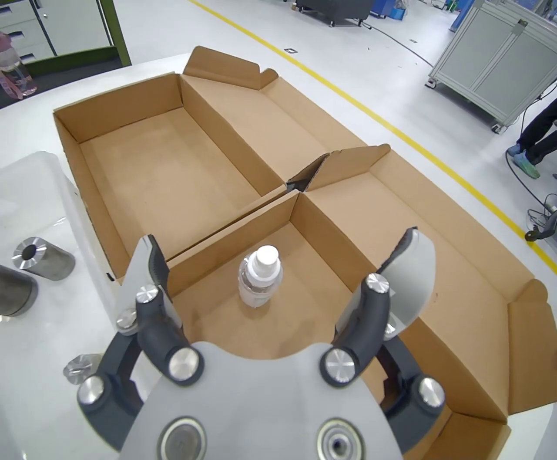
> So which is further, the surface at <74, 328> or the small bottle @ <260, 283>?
The surface at <74, 328>.
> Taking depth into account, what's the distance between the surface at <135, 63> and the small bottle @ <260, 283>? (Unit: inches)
83.9 inches.
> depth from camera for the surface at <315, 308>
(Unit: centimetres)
25.8 centimetres.
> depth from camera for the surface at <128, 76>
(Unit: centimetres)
45.8 centimetres.
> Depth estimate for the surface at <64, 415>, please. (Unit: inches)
7.2 inches.
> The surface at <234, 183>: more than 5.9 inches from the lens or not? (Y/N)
Y.
